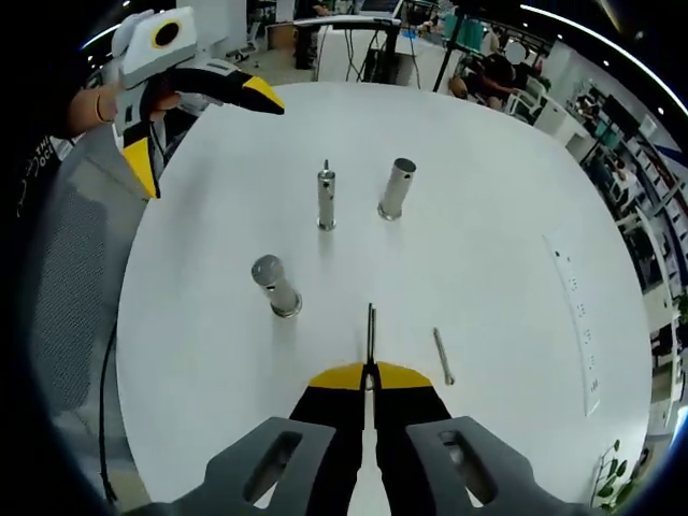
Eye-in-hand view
**Question:** Depth to the surface at (553,298), please.
**Answer:** 21.1 centimetres.

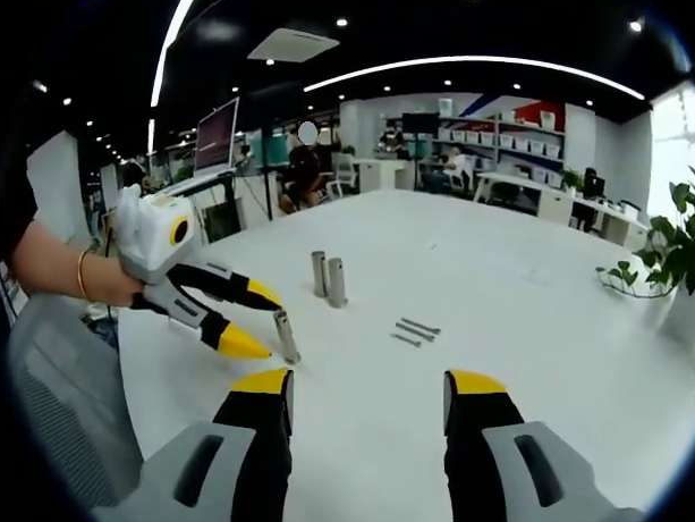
**Question:** Depth to the surface at (365,359), please.
**Answer:** 23.8 centimetres.

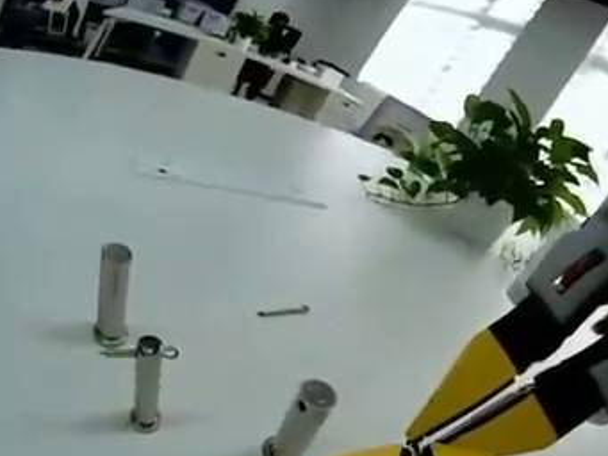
**Question:** Depth to the fitted clip at pixel (154,351), please.
**Answer:** 15.7 centimetres.

